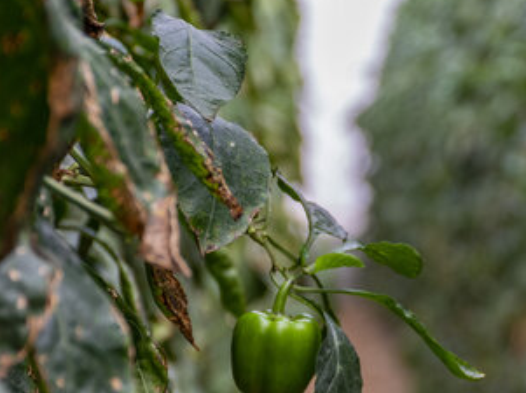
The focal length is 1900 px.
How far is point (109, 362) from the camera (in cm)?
107.7
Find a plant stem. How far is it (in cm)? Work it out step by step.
Pixel: (83, 201)
Endpoints: (44, 179), (119, 226)
Size in the image = √((119 - 44)² + (226 - 179)²) = 89 px
True size ≈ 5.6 cm
Depth = focal length · true size / size in the image = 1900 · 5.6 / 89 = 119.6 cm
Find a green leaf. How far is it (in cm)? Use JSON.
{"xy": [84, 360], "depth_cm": 107.1}
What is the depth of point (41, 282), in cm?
105.6
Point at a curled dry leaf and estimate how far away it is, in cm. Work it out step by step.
Pixel: (172, 301)
Endpoints: (152, 266), (196, 348)
Size in the image = √((196 - 152)² + (348 - 266)²) = 93 px
True size ≈ 6.4 cm
Depth = focal length · true size / size in the image = 1900 · 6.4 / 93 = 130.8 cm
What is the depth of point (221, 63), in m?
1.33
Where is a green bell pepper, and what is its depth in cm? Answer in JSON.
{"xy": [275, 351], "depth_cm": 132.6}
